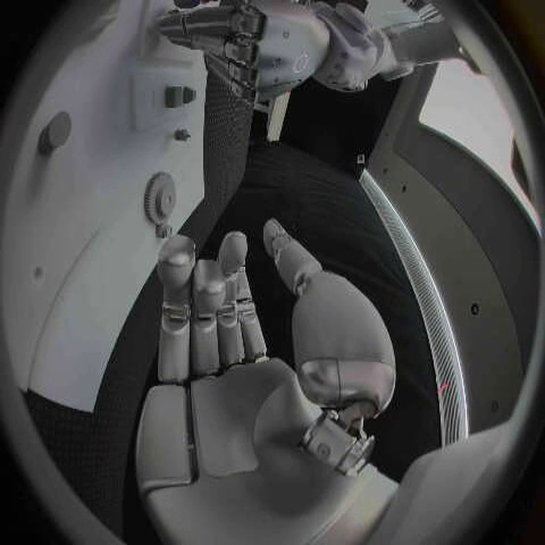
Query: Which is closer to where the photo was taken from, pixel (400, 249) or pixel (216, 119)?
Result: pixel (216, 119)
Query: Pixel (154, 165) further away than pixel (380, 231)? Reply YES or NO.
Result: NO
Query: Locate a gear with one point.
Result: (159, 198)
